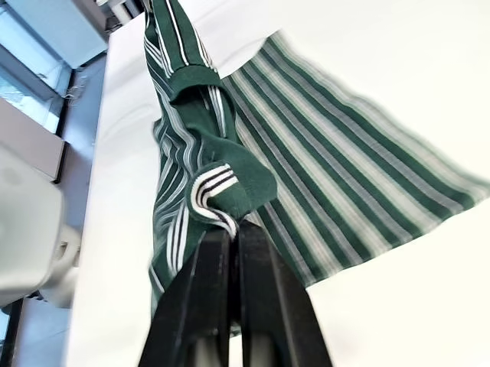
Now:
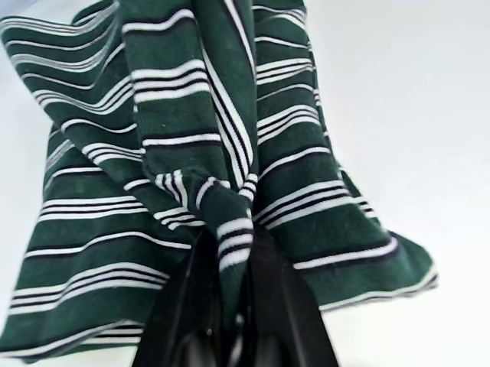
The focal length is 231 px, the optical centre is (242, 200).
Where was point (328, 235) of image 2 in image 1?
moved
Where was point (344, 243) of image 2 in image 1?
moved
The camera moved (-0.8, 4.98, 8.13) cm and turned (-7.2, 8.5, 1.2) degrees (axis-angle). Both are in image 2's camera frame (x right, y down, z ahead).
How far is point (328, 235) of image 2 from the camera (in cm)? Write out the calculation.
In image 1: it moved, so can't triangulate
Estimated depth ≈ 8.2 cm
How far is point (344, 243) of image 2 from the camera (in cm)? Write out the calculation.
In image 1: it moved, so can't triangulate
Estimated depth ≈ 7.9 cm
